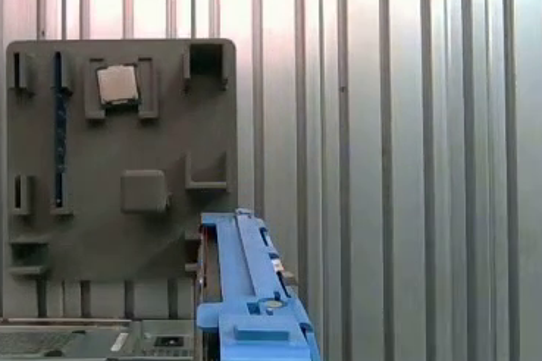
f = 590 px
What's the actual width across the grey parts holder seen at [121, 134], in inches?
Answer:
8.1 inches wide.
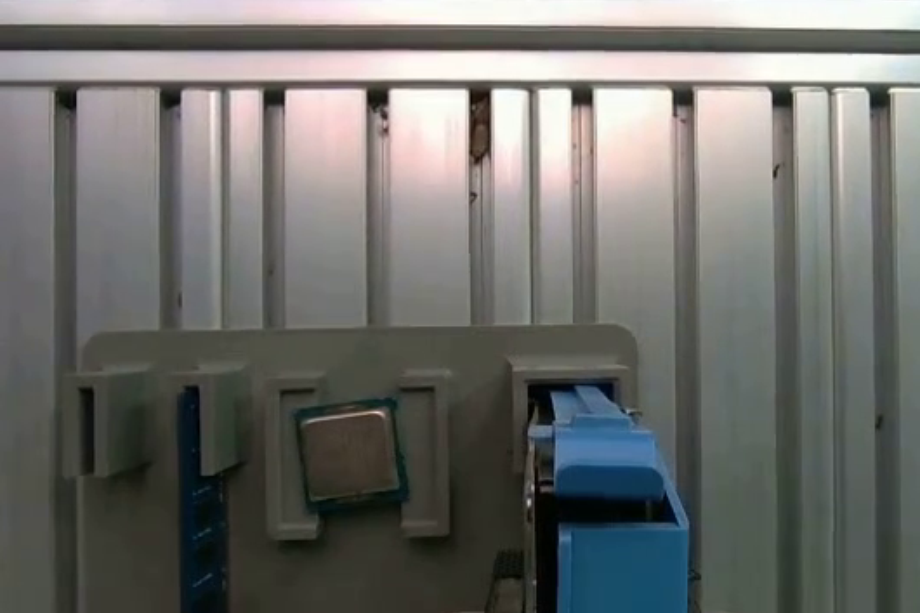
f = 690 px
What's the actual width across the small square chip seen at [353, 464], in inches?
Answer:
1.4 inches wide.
